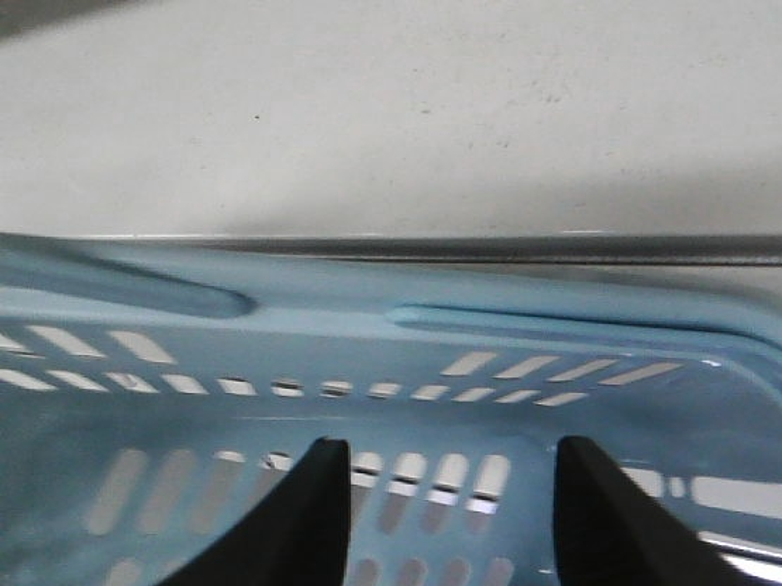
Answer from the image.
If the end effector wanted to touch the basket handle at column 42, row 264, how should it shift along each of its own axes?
left by 7.9 cm, up by 3.2 cm and forward by 3.1 cm
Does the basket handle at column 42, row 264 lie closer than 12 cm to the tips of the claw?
yes
